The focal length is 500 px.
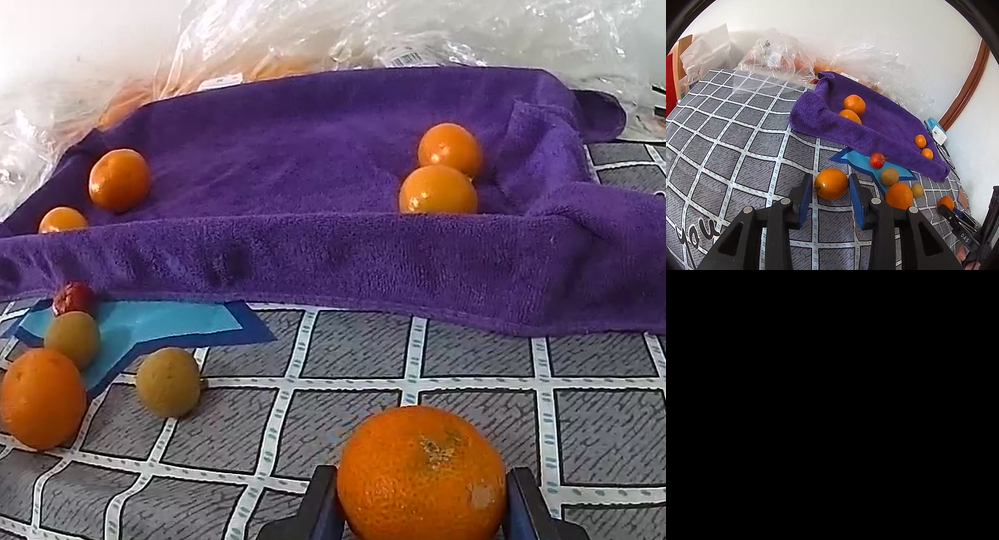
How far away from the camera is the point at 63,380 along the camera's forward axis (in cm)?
16.7

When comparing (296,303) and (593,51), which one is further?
(593,51)

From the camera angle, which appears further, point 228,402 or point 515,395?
point 228,402

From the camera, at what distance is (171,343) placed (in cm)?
20.1

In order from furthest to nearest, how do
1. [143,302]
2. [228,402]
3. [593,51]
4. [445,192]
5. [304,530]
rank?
[593,51]
[143,302]
[445,192]
[228,402]
[304,530]

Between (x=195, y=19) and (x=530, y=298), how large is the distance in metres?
0.442

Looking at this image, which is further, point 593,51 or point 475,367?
point 593,51

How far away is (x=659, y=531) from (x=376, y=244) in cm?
12.9

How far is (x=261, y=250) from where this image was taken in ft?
0.629

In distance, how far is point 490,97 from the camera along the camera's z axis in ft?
1.010

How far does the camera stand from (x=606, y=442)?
0.120 m

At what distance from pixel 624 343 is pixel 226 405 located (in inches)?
5.55

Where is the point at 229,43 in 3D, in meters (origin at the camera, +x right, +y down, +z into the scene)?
(-0.107, -0.221, 0.443)

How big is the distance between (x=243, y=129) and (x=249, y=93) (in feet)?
0.099

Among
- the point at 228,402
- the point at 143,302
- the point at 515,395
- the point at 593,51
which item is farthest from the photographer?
the point at 593,51

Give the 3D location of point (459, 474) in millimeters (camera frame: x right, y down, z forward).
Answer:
(25, 42, 93)

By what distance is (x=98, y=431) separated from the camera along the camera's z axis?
17.0cm

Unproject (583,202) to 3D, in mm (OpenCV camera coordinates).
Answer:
(83, -25, 152)

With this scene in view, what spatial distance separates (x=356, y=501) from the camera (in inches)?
3.81

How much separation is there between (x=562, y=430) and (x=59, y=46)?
0.679m

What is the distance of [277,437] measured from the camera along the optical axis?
150mm

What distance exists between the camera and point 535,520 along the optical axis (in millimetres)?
81

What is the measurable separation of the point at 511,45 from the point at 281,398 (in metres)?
0.352
